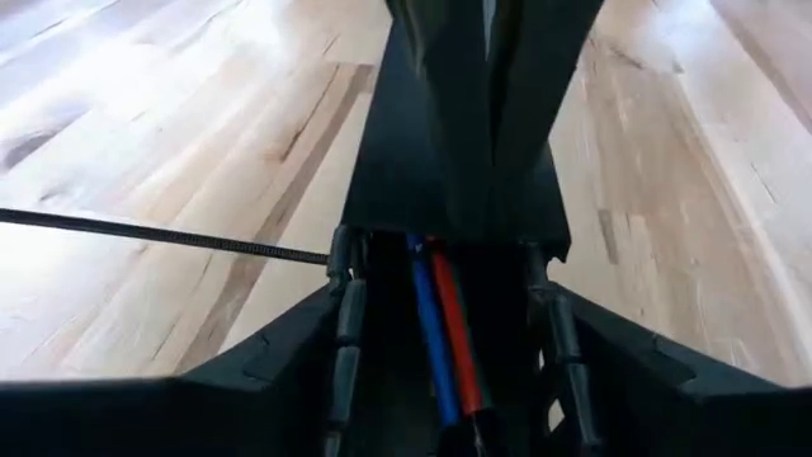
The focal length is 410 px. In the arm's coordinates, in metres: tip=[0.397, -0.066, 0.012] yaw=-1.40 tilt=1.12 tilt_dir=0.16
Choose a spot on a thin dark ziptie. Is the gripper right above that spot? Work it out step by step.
Thin dark ziptie: at (15, 216)
Going straight down, the gripper lands at: (447, 304)
Error right in the image: about -0.168 m
Error up in the image: about 0.055 m
Image right, in the arm's axes = (cos(yaw), sin(yaw)) = (cos(-1.40), sin(-1.40)) = (0.170, -0.985)
Image up, in the arm's axes = (-sin(yaw), cos(yaw)) = (0.985, 0.170)
Move = error right * image right + error up * image up = -0.168 * (0.170, -0.985) + 0.055 * (0.985, 0.170) = (0.026, 0.175) m
New position = tip + move = (0.397, -0.066) + (0.026, 0.175) = (0.423, 0.109) m
Distance to move = sqrt(0.026^2 + 0.175^2) = 0.177 m
Lined up (within 0.02 m)? 0.177 >= 0.02, so no
